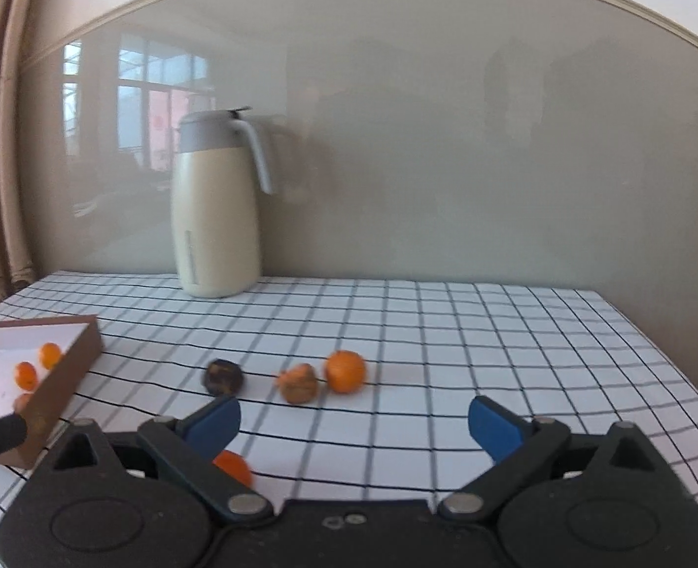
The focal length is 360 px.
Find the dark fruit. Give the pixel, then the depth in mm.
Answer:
(224, 377), 305 mm

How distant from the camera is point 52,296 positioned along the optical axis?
1.738 ft

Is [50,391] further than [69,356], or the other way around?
[69,356]

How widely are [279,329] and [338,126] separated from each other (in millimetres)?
316

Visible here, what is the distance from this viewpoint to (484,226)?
1.803 feet

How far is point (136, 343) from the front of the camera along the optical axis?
0.394 metres

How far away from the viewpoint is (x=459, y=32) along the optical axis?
17.69 inches

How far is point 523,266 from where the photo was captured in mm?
561

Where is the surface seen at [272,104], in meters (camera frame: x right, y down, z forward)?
(-0.121, -0.285, 0.523)

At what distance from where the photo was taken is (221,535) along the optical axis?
0.046 m

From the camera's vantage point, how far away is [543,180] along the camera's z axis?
51.0 centimetres

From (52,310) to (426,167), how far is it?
2.173 feet

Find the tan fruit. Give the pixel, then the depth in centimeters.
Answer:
(298, 382), 29.4 centimeters

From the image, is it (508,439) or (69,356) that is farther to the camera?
(69,356)

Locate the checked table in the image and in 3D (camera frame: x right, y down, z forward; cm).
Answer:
(415, 322), at (8.3, 4.7, 44.9)

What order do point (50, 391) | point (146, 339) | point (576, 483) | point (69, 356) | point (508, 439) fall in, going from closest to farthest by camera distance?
point (576, 483)
point (508, 439)
point (50, 391)
point (69, 356)
point (146, 339)

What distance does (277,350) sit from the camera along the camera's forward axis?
1.280 feet

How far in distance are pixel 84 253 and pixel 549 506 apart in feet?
2.866

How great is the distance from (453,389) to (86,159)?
78.2 cm

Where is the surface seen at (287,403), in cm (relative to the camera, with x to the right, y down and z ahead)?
(-5.5, 10.4, 30.6)
